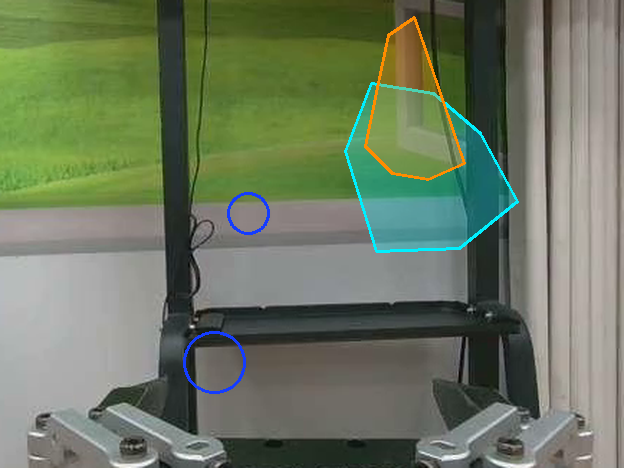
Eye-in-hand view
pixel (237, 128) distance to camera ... 1.06 m
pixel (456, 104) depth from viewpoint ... 1.12 m
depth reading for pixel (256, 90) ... 1.06 m
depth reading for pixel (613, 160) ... 1.02 m
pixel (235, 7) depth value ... 1.05 m
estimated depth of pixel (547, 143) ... 1.02 m
